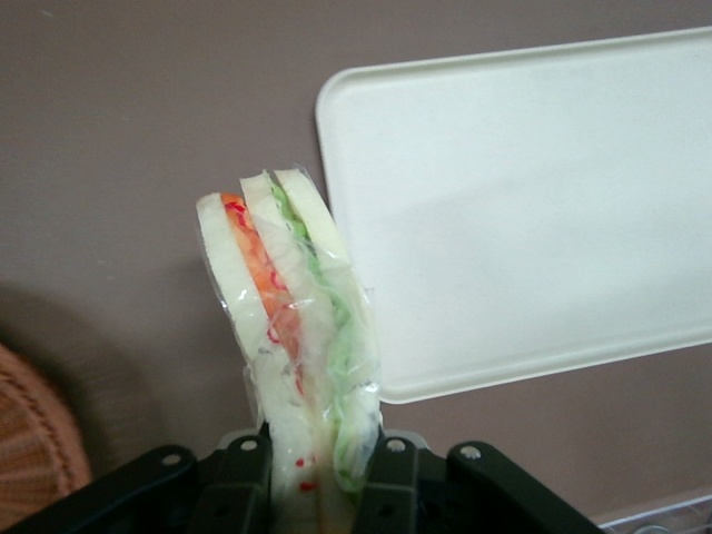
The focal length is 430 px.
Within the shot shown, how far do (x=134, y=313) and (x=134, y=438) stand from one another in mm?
101

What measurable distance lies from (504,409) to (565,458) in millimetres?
76

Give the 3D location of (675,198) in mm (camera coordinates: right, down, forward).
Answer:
(276, -65, 373)

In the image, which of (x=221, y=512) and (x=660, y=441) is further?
(x=660, y=441)

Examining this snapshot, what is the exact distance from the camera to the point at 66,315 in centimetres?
32.9

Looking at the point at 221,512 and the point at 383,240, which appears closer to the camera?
the point at 221,512

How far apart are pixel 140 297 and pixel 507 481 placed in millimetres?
313

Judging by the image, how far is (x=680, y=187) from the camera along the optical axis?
37.2 centimetres

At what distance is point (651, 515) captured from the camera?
1.301 feet

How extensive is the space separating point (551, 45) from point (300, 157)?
226 millimetres

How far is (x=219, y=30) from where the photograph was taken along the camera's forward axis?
1.069 ft

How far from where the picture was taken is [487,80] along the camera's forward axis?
34.7cm

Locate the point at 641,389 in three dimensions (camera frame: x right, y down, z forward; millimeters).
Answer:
(254, 105, 386)

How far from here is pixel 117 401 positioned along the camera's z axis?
0.34 meters

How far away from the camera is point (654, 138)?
366 mm

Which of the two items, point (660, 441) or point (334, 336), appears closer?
point (334, 336)

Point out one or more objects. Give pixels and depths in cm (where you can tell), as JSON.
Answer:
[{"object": "basket", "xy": [33, 446]}, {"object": "tray", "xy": [534, 213], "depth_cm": 36.0}, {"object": "sandwich", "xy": [292, 315], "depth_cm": 14.8}]

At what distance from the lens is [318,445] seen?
126mm
